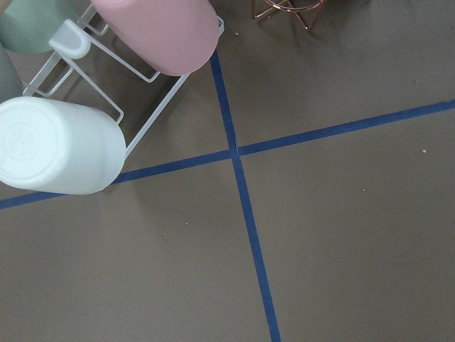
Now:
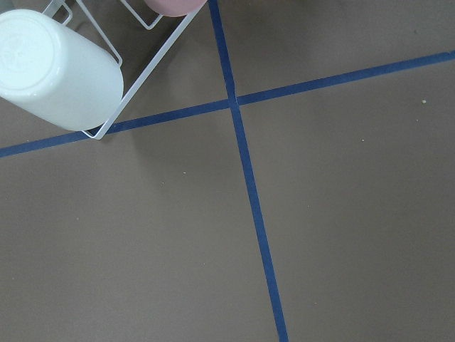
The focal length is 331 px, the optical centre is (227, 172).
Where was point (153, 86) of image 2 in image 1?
[155, 137]
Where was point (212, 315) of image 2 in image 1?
out of view
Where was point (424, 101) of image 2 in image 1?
[424, 151]
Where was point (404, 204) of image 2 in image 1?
[406, 253]
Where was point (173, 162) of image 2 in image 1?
[174, 212]
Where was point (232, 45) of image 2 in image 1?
[232, 96]
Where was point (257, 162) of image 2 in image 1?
[258, 213]
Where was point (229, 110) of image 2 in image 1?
[230, 160]
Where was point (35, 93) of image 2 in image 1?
[38, 181]
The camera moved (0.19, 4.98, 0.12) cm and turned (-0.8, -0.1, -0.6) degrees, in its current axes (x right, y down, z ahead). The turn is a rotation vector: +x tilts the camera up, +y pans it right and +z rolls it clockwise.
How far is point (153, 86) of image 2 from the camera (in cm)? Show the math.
Match in image 1: (155, 137)
Lens distortion: small
Without the rotation = (155, 137) rotated by (0.8, 0.1, 0.6) degrees = (156, 132)
Shift in y = 132 - 86 = 46 px
Pixels from centre = 132 - 172 = -40 px
Depth = (focal length * move down - pixels from centre * move ahead) / shift = (331 * 4.98 - (-40) * 0.12) / 46 = (1648.38 - (-4.8)) / 46 = 1653.18 / 46 = 35.9 cm
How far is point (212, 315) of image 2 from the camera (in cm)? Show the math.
Match in image 1: out of view, so can't triangulate
Depth by eye: about 35.6 cm
